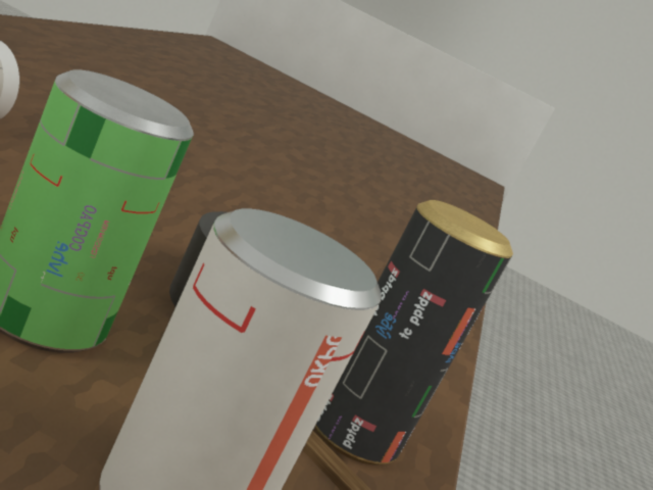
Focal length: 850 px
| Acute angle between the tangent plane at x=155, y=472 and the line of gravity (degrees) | 0 |
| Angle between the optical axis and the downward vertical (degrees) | 74 |
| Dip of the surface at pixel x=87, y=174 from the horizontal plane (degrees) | 90 |
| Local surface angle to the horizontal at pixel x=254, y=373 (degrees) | 90 |
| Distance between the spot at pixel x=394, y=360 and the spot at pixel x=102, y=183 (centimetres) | 16.2 |
